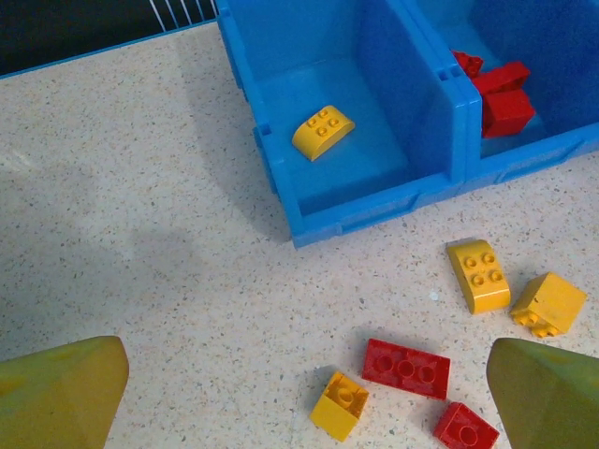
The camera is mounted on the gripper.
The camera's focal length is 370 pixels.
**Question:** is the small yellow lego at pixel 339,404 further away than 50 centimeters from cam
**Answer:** No.

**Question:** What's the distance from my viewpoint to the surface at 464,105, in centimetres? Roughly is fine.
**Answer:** Approx. 26 centimeters.

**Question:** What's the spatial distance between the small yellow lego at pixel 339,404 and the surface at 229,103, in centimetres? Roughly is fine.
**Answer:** Approx. 33 centimeters.

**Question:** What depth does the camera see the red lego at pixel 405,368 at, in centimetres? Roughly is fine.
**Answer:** Approx. 28 centimeters.

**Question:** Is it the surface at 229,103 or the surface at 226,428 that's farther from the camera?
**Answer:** The surface at 229,103.

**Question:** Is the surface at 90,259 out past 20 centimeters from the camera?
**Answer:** Yes.

